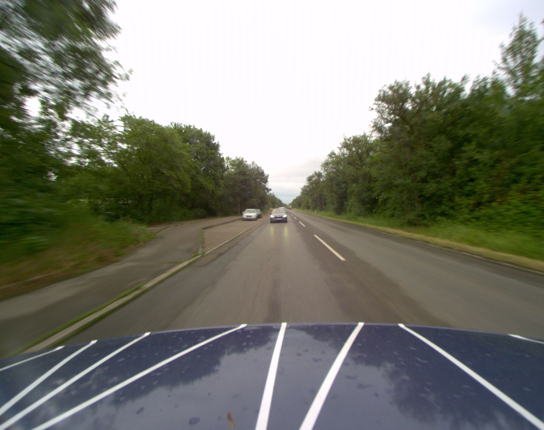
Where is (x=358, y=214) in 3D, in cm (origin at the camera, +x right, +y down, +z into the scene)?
(1007, -5, 2573)

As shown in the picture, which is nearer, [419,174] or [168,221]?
[419,174]

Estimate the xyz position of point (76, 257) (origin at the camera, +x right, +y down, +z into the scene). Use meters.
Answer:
(-4.94, 1.06, 6.10)

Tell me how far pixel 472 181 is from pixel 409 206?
377 cm

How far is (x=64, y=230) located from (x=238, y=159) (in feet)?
144

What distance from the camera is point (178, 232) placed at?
14.4 meters

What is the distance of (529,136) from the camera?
8.91m

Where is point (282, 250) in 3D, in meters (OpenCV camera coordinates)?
(0.46, 1.37, 8.98)

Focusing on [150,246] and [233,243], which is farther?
[233,243]

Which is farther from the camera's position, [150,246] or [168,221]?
[168,221]

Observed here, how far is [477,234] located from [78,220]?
613 inches

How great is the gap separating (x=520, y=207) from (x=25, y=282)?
51.8 ft

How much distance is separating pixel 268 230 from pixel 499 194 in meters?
13.1

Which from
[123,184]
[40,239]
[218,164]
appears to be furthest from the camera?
[218,164]

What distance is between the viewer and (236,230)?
1726cm

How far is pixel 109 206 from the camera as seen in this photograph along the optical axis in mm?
22043

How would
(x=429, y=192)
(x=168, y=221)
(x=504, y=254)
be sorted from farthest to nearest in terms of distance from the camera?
(x=168, y=221), (x=429, y=192), (x=504, y=254)

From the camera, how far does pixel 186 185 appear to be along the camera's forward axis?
2642 centimetres

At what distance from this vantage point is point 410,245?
33.1 ft

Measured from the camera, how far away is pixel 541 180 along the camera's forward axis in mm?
8550

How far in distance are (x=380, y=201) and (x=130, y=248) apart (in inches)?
816

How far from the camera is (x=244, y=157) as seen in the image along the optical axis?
48.9m

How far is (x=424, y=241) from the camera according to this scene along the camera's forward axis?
1008cm
